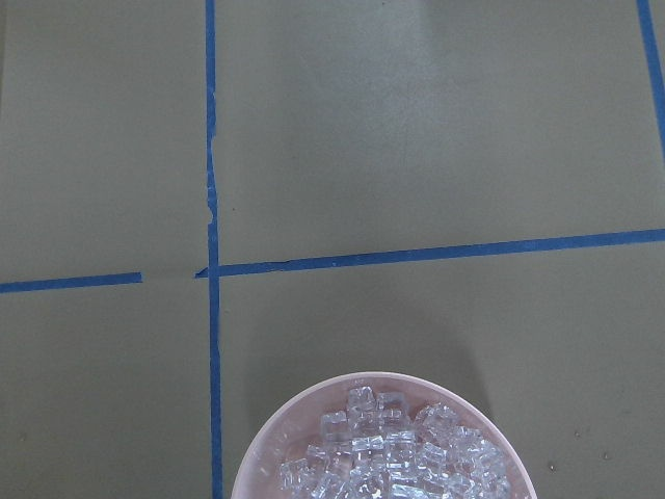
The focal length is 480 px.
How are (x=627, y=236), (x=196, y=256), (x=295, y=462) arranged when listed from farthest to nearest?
1. (x=196, y=256)
2. (x=627, y=236)
3. (x=295, y=462)

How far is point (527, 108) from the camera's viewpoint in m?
0.43

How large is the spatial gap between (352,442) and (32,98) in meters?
0.47

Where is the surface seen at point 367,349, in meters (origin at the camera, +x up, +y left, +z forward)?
(-0.089, -0.029, 0.421)

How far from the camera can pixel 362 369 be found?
1.378 feet

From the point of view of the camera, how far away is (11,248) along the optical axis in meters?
0.49

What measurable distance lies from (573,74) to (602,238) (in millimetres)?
150

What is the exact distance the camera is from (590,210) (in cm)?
41.0

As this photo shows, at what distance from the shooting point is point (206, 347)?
0.44 m

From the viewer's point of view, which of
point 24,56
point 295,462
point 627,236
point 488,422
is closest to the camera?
point 488,422

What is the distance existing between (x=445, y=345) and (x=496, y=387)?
5.3 centimetres

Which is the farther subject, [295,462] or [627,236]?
[627,236]

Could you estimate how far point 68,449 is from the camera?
44.9 centimetres

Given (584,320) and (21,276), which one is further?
(21,276)

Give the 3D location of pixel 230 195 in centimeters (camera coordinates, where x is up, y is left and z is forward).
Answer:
(5.0, 9.9, 46.0)

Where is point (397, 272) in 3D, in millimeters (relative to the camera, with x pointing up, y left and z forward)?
(-22, -57, 427)

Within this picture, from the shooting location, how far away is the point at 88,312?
0.47m

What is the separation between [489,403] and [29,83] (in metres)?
0.56

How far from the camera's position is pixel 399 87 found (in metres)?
0.45

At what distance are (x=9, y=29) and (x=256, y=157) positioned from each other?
0.33 m

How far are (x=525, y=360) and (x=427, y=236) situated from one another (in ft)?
0.43

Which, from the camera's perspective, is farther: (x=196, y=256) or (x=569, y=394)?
(x=196, y=256)

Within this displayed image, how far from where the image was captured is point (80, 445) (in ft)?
1.47
